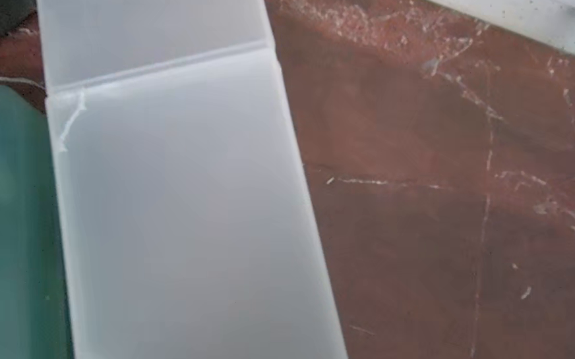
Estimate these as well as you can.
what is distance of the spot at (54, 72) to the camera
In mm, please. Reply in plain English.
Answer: About 139 mm from the camera.
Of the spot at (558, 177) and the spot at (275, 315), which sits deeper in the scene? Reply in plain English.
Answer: The spot at (558, 177), it's more distant.
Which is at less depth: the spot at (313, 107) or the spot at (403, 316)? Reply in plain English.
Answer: The spot at (403, 316) is nearer the lens.
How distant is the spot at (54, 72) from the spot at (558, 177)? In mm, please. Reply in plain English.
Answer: Around 168 mm, point to point.
